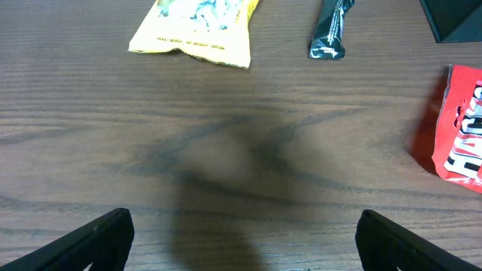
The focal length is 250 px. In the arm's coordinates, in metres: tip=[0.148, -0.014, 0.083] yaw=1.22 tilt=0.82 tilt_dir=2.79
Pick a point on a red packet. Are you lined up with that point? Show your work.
Red packet: at (457, 151)
Where the gripper would land, going straight down: (241, 225)
Offset right in the image ≈ 0.165 m
Offset up in the image ≈ 0.054 m
Image right, in the arm's axes = (cos(yaw), sin(yaw)) = (cos(1.22), sin(1.22)) = (0.344, 0.939)
Image up, in the arm's axes = (-sin(yaw), cos(yaw)) = (-0.939, 0.344)
Move = offset right · image right + offset up · image up = 0.165 · (0.344, 0.939) + 0.054 · (-0.939, 0.344) = (0.006, 0.174) m
Goal = tip + move = (0.148, -0.014) + (0.006, 0.174) = (0.154, 0.160) m
Distance to move = √(0.006² + 0.174²) = 0.174 m
Lined up (within 0.02 m)? 0.174 ≥ 0.02, so no
